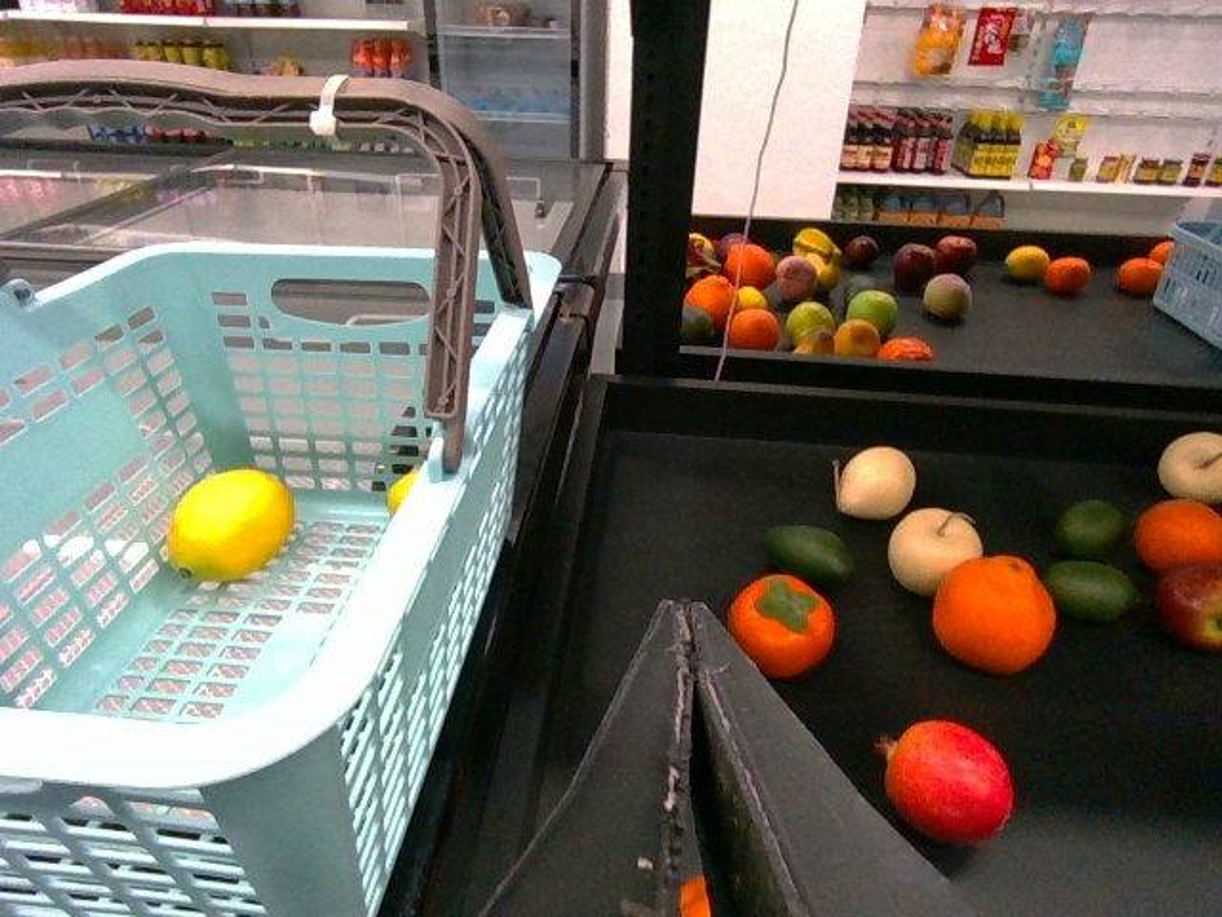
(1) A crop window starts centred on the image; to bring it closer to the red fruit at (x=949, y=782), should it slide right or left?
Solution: right
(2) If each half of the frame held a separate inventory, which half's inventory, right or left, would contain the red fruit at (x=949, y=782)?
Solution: right
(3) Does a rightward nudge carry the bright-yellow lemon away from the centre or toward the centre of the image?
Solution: toward the centre
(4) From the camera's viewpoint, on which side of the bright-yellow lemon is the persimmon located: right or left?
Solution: right
